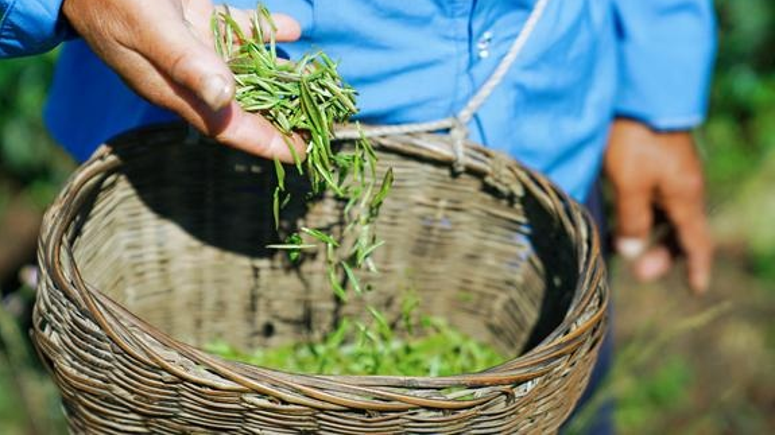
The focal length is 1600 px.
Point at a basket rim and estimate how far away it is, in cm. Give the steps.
Position in the image: (303, 381)
Edge pixels: (41, 268), (607, 313)
Apparent size = sqrt((607 - 41)^2 + (313 - 268)^2) = 568 px
True size ≈ 35.1 cm
Distance = focal length * true size / apparent size = 1600 * 35.1 / 568 = 98.9 cm
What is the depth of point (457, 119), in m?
1.162
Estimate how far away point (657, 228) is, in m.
1.500
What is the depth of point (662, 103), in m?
1.366
